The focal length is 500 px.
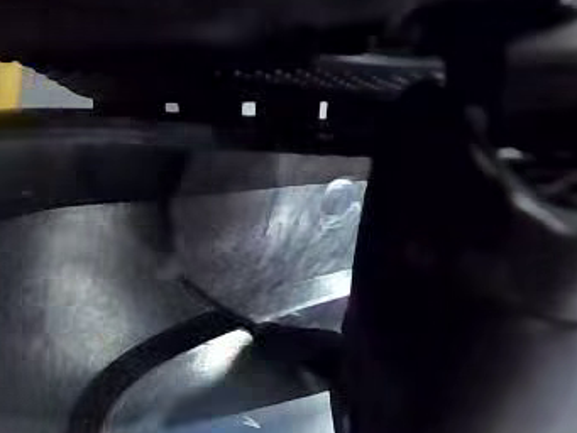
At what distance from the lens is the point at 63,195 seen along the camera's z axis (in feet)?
0.243

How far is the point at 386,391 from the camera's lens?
7.5cm

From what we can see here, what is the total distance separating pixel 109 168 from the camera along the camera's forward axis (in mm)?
76

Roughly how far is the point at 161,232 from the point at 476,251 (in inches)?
2.06

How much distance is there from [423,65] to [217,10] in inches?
1.05

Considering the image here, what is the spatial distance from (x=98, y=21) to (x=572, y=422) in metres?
0.070

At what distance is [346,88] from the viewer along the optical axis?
0.241 feet

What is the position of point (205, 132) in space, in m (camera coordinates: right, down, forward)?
(-0.013, -0.013, 0.080)

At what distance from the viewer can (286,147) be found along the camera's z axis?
0.084m

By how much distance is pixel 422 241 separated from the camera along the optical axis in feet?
0.204

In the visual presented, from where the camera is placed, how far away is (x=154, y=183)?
80 mm

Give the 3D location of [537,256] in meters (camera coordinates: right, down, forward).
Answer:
(0.024, 0.004, 0.052)

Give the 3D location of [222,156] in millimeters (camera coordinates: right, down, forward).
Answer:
(-11, -10, 84)

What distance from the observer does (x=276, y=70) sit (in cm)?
6.8

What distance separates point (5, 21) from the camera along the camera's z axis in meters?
0.054
